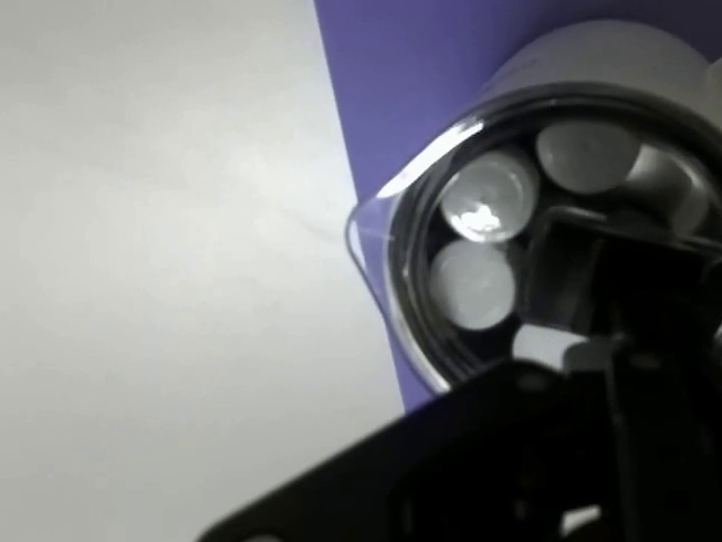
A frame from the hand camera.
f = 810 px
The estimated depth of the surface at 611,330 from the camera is 14.8 cm.
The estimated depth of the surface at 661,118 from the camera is 15.8 cm.
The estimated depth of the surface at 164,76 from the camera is 26.9 cm.
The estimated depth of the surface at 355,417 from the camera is 31.3 cm.
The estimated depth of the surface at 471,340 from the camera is 18.4 cm.
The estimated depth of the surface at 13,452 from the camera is 34.2 cm.
